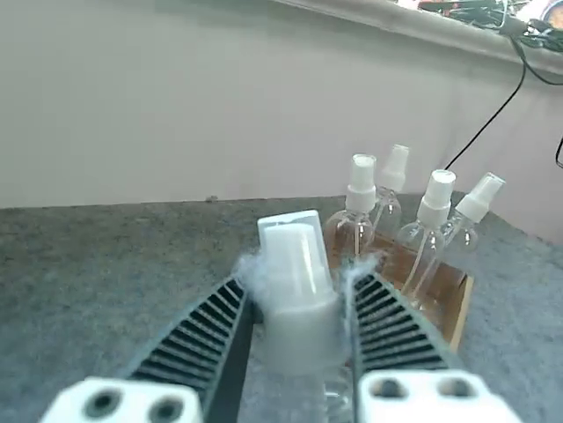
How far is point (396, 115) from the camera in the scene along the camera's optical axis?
648mm

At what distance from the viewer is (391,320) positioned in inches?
3.77

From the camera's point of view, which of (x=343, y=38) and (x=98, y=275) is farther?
(x=343, y=38)

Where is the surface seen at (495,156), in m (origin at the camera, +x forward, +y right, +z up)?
(0.798, 0.430, 0.104)

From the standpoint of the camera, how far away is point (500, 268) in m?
0.596

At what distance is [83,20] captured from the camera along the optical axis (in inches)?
15.99

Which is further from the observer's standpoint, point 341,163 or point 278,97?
point 341,163

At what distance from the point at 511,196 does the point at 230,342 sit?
95.6 centimetres

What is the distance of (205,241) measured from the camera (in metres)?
0.462

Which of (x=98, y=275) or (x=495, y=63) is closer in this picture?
(x=98, y=275)

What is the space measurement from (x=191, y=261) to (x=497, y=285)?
1.350ft

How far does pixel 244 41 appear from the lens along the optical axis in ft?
1.590

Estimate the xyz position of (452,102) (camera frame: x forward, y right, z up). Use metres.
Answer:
(0.691, 0.297, 0.183)

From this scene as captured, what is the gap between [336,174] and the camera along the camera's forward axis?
656mm

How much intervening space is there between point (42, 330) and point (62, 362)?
3.7 centimetres

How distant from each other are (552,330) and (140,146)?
21.23 inches

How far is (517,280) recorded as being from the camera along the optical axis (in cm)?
56.9
